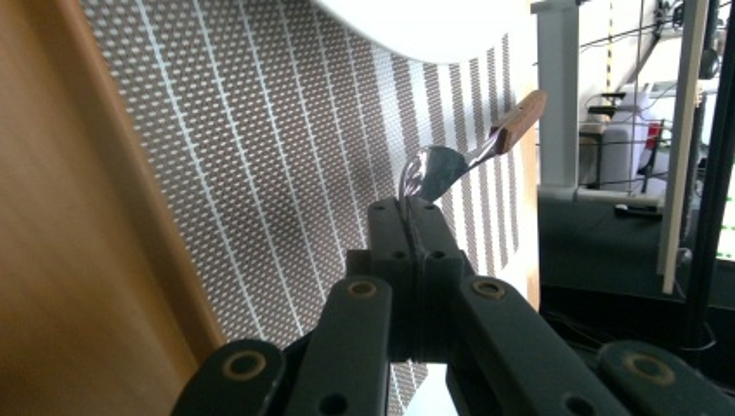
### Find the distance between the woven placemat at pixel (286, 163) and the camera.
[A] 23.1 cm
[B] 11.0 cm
B

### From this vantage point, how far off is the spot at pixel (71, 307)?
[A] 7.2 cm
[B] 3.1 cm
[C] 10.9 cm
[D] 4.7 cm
A

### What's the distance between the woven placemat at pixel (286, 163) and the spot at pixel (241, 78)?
2.6 cm

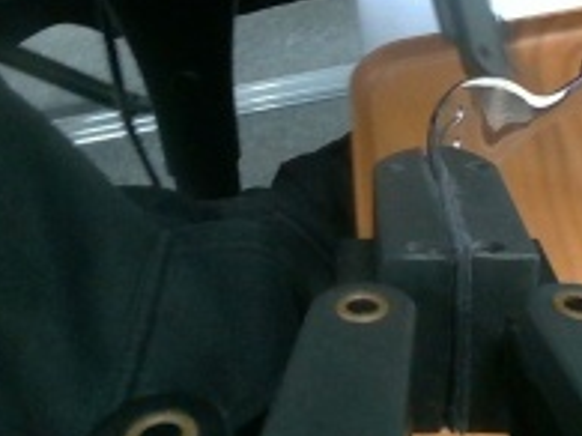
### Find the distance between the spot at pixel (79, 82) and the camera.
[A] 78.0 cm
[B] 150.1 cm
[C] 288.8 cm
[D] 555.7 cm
B

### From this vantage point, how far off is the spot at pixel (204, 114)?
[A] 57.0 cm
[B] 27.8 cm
A

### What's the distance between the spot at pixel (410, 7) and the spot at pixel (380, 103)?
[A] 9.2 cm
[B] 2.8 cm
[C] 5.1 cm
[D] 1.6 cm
A

